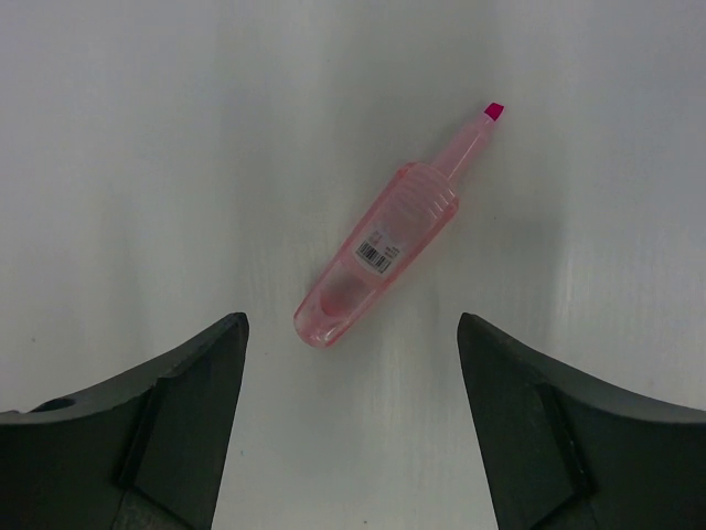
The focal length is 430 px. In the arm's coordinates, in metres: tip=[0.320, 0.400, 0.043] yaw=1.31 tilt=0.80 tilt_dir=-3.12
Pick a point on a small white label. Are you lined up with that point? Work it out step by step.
Small white label: pixel (376, 251)
Spot straight below the gripper: (370, 311)
Error right in the picture ≈ 0.005 m
Error up in the picture ≈ 0.025 m
Picture right, in the arm's axes = (cos(yaw), sin(yaw)) = (cos(1.31), sin(1.31)) = (0.258, 0.966)
Picture up, in the arm's axes = (-sin(yaw), cos(yaw)) = (-0.966, 0.258)
Move = error right · picture right + error up · picture up = 0.005 · (0.258, 0.966) + 0.025 · (-0.966, 0.258) = (-0.023, 0.011) m
New position = tip + move = (0.320, 0.400) + (-0.023, 0.011) = (0.297, 0.411) m
Distance to move = √((-0.023)² + 0.011²) = 0.025 m
Lined up (within 0.02 m)? 0.025 ≥ 0.02, so no
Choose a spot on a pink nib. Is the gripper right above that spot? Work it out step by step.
Pink nib: pixel (493, 110)
Spot straight below the gripper: (370, 311)
Error right in the picture ≈ 0.045 m
Error up in the picture ≈ 0.074 m
Picture right, in the arm's axes = (cos(yaw), sin(yaw)) = (cos(1.31), sin(1.31)) = (0.258, 0.966)
Picture up, in the arm's axes = (-sin(yaw), cos(yaw)) = (-0.966, 0.258)
Move = error right · picture right + error up · picture up = 0.045 · (0.258, 0.966) + 0.074 · (-0.966, 0.258) = (-0.060, 0.063) m
New position = tip + move = (0.320, 0.400) + (-0.060, 0.063) = (0.260, 0.463) m
Distance to move = √((-0.060)² + 0.063²) = 0.087 m
Lined up (within 0.02 m)? 0.087 ≥ 0.02, so no
